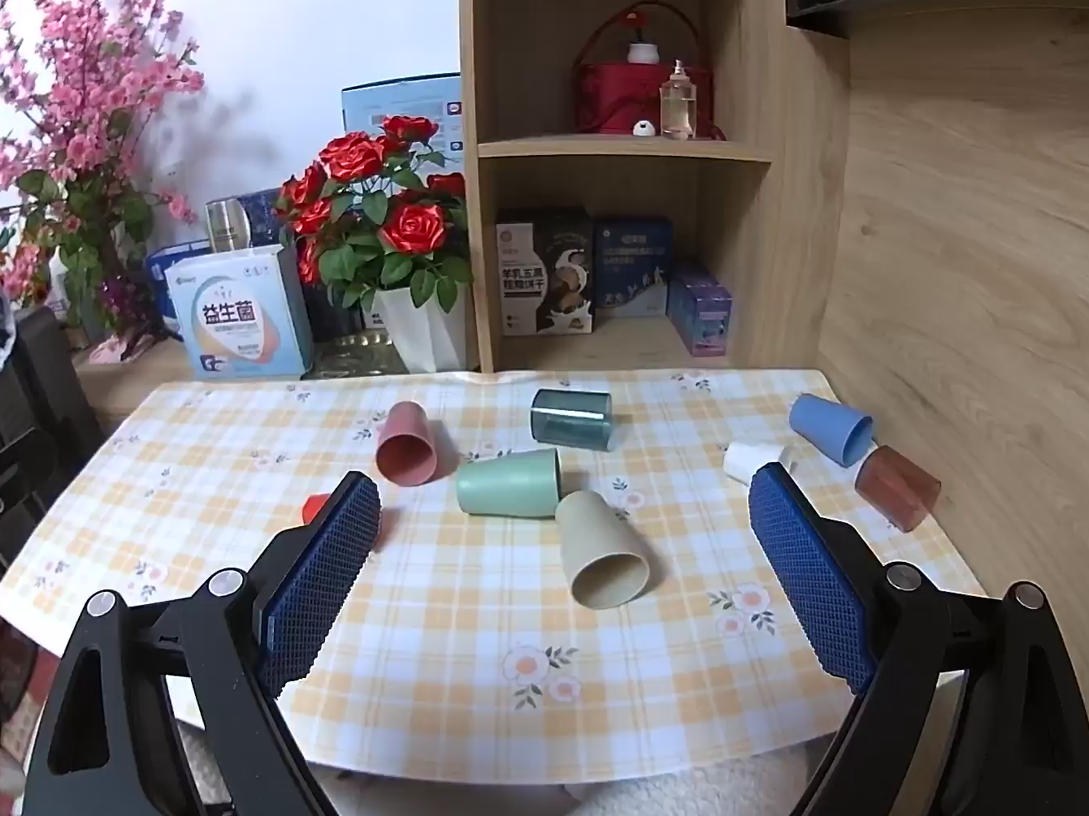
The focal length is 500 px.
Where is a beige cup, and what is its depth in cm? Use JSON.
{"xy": [597, 580], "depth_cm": 42.3}
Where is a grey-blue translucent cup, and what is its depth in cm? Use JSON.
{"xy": [566, 419], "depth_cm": 60.4}
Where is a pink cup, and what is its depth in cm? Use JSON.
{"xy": [407, 455], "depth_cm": 58.2}
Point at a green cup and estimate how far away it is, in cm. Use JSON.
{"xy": [516, 485], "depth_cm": 48.6}
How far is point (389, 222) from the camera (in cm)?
59.9
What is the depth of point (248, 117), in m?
0.89
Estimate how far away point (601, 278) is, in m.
0.99
